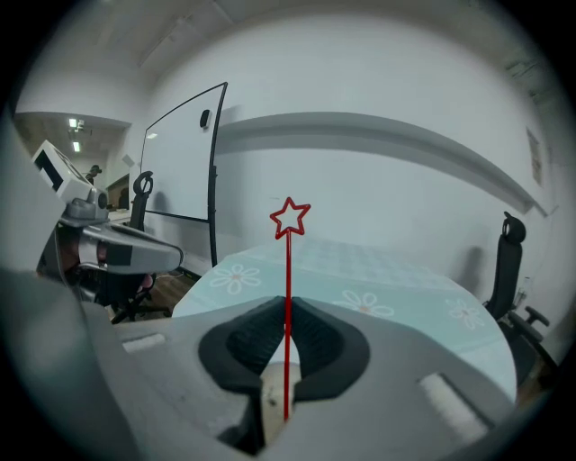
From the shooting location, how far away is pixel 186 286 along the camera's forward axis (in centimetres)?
124.5

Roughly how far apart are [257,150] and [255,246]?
2.301 ft

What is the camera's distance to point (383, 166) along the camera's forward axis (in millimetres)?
682

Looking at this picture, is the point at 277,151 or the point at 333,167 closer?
the point at 333,167

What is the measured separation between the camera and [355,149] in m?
0.708

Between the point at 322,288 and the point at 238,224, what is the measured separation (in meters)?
0.848

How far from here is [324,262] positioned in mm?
539

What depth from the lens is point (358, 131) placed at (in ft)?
2.220

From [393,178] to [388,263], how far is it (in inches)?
20.25

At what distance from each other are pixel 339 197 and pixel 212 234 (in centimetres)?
79.6

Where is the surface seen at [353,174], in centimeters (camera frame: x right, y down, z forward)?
(38.7, -33.7, 74.5)

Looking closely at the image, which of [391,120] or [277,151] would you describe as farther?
[277,151]

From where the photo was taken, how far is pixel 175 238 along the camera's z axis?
1258mm

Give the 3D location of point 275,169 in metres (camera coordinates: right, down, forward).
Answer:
(-0.089, -0.404, 0.866)

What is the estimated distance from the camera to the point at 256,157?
88.3cm

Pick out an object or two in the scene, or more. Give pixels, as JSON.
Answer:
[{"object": "thin red shaft", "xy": [289, 269]}]

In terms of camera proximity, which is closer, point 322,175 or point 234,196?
point 322,175

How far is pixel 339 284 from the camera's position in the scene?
1.297 ft
